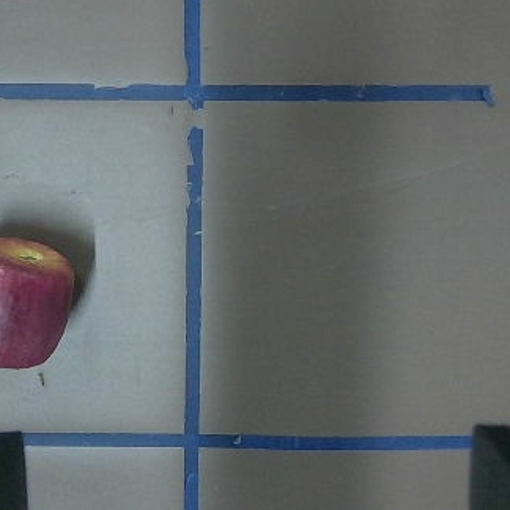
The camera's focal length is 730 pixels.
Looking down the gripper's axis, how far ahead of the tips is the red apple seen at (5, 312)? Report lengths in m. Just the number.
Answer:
0.250
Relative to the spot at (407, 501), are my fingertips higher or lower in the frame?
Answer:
higher
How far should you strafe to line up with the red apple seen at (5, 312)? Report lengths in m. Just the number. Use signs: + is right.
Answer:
-0.117
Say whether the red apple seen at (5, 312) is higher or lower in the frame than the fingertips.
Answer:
higher
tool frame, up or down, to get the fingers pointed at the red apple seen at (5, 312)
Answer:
down
